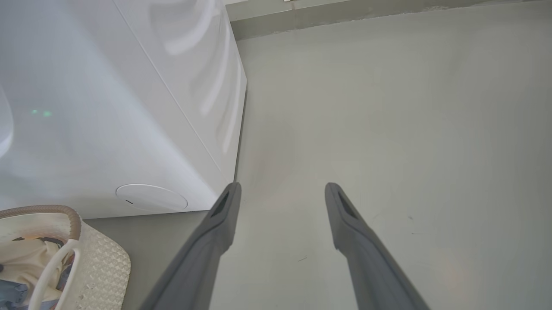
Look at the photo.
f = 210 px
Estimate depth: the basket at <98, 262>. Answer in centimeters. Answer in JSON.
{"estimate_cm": 28.1}

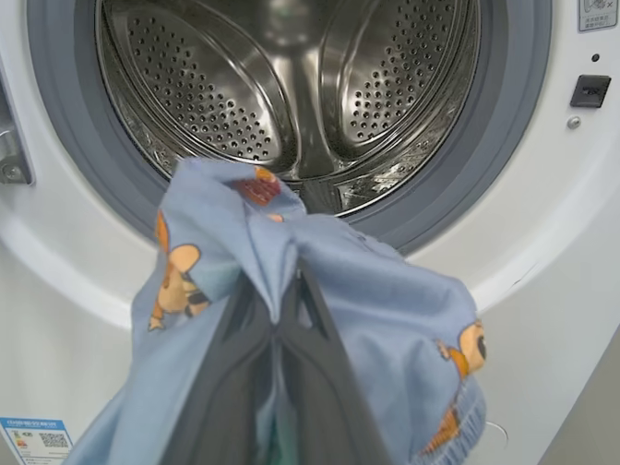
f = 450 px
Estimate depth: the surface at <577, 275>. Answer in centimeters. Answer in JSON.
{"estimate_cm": 38.3}

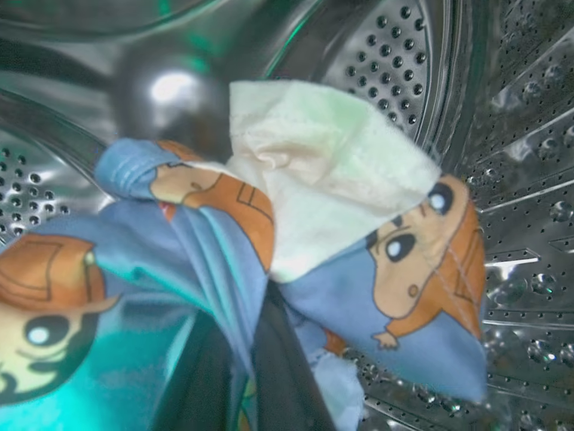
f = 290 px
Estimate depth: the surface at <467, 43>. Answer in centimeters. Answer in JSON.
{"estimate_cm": 25.6}

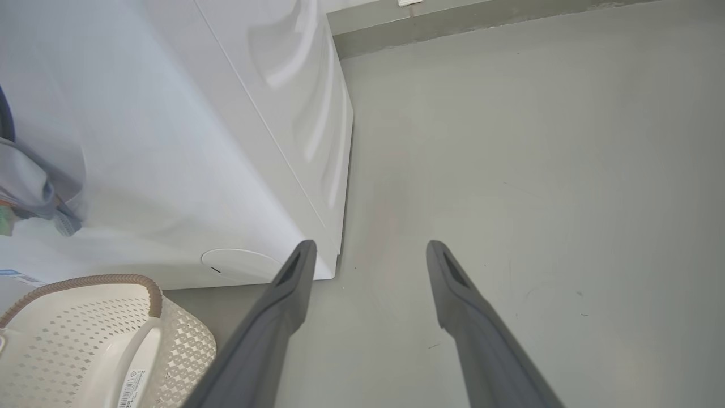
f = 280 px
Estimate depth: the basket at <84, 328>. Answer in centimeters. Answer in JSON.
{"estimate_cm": 38.9}

